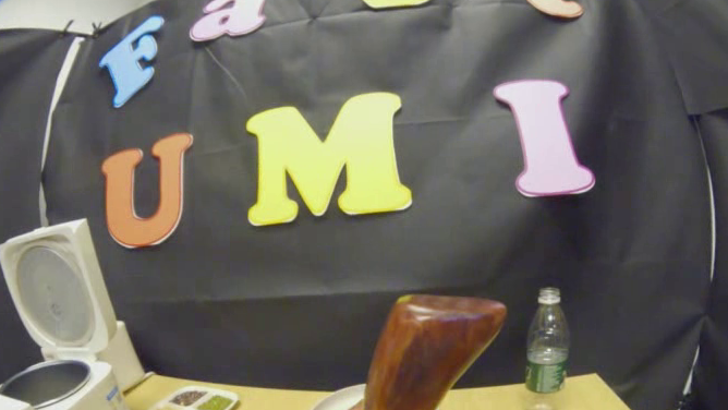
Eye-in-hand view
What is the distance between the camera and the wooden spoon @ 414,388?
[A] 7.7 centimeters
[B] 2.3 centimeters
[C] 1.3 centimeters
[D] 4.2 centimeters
[A] 7.7 centimeters

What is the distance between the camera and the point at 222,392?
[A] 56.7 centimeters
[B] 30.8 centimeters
[A] 56.7 centimeters

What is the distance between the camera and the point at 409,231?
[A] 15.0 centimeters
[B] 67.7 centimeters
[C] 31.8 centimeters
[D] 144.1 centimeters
[B] 67.7 centimeters

